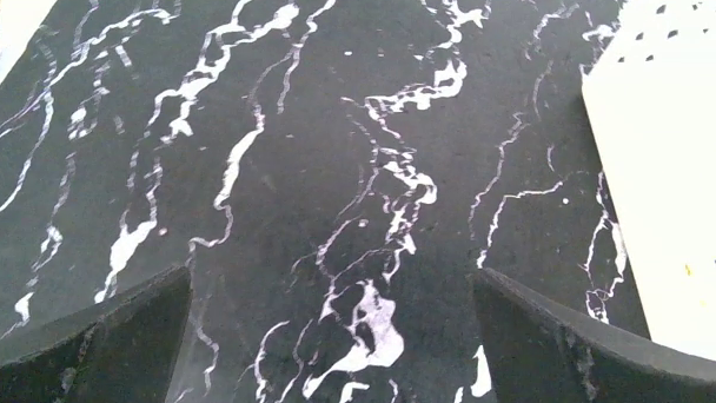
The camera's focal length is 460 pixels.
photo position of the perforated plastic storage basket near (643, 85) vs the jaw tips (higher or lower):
Higher.
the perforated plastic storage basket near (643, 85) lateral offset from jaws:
Right by 14.9 cm.
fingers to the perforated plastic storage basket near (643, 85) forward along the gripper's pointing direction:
11.1 cm.
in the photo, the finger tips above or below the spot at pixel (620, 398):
Above.
